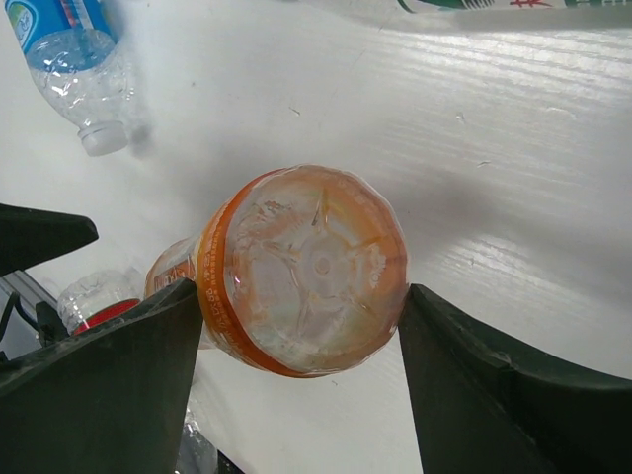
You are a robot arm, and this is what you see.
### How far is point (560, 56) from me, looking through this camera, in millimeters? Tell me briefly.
The estimated depth of point (560, 56) from the camera is 164 mm.

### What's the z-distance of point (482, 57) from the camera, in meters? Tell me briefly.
Seen from the camera, point (482, 57) lies at a depth of 0.180 m.

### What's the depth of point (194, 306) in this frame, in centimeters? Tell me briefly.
Point (194, 306) is at a depth of 13.3 cm.

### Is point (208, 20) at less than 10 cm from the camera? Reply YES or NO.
NO.

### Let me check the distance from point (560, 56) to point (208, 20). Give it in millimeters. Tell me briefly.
Between point (560, 56) and point (208, 20), the distance is 203 mm.

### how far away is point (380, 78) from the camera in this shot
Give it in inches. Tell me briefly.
The estimated depth of point (380, 78) from the camera is 8.2 in.

